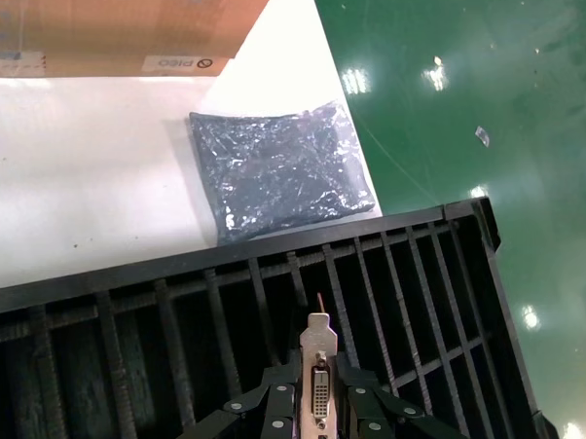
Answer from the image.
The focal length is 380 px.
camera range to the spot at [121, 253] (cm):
39
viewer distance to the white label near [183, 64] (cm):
44
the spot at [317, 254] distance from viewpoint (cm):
36
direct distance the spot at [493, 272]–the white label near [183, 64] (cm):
44
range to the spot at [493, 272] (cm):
45
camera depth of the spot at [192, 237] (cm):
43
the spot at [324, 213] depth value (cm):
50
